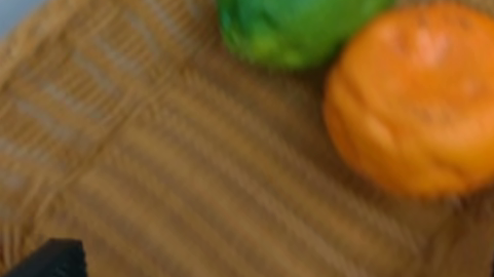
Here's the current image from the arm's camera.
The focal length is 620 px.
If the orange tangerine at pixel [431, 97] were moved to the opposite side of the gripper, would it then be to the right of the gripper from the camera's view?
no
If something struck the orange tangerine at pixel [431, 97] on its left as seen in the photo, would the orange tangerine at pixel [431, 97] move toward the middle or the edge of the frame?
the edge
